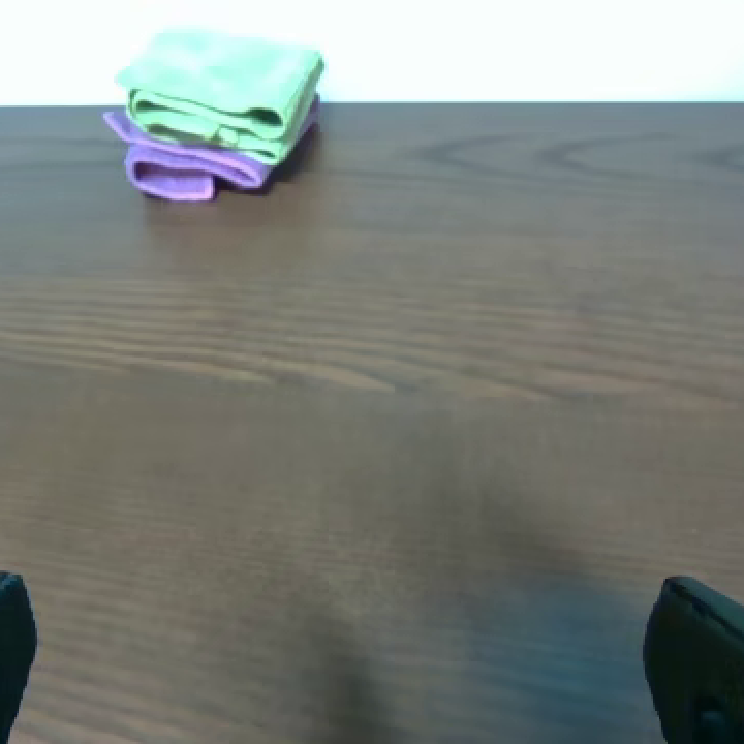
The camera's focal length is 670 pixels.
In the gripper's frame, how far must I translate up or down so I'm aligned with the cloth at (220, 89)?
Up: 0.046 m

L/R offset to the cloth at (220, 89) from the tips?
Left: 0.077 m

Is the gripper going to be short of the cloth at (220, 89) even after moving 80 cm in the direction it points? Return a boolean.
False

